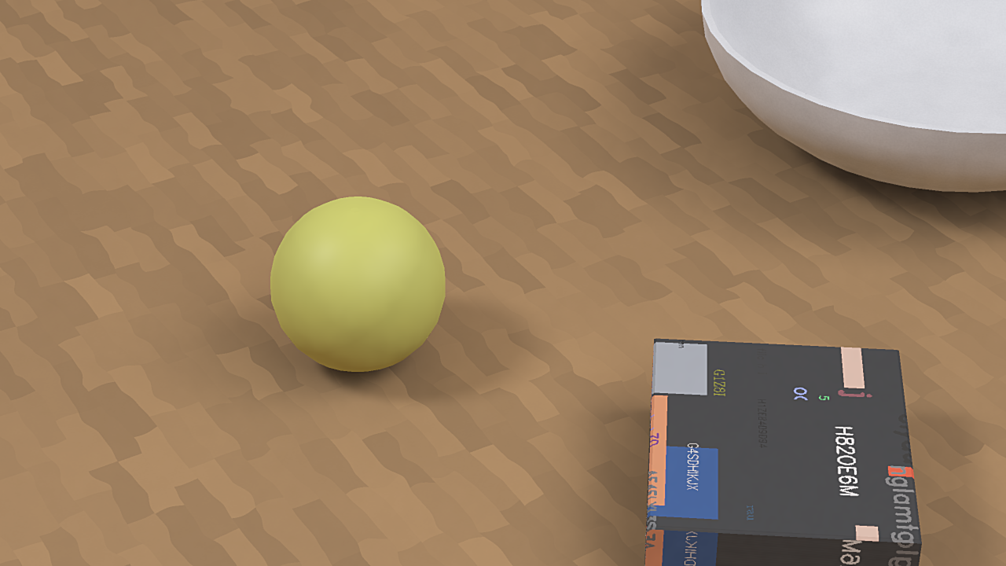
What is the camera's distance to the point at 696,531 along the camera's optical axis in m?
0.627

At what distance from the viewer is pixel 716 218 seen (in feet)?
2.668

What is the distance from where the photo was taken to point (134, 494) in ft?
2.240

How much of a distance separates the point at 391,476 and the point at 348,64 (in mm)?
265

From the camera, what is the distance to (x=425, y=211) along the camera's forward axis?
816mm

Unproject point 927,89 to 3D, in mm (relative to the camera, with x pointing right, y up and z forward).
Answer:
(167, 76, 885)

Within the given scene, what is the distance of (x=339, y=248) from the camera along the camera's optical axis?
0.701 metres

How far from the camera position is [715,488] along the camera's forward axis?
0.641m

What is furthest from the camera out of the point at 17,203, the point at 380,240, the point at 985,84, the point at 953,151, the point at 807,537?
the point at 985,84

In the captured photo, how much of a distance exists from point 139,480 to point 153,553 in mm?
35

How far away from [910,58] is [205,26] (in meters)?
0.291

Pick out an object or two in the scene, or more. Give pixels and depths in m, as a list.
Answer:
- ball (357,284): 0.698 m

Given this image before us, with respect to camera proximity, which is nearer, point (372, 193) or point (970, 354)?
point (970, 354)

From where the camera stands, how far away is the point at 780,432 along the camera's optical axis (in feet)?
2.174

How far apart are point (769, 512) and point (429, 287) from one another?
0.463 ft

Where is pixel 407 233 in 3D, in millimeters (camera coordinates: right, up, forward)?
(-30, 16, 710)

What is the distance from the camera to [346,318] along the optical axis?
0.700 metres

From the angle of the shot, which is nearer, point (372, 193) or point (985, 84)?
point (372, 193)
